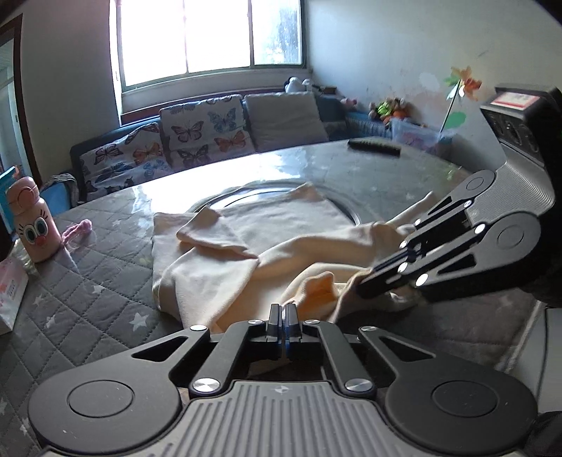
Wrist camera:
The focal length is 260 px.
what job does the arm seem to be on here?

handling or folding a cloth

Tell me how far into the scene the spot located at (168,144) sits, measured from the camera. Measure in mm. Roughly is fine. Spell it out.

One thousand five hundred seventy-five millimetres.

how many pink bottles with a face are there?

There is one.

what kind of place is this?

a living room

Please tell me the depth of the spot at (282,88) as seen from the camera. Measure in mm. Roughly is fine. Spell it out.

Two thousand three hundred thirty millimetres.

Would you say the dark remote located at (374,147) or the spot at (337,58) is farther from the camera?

The spot at (337,58).

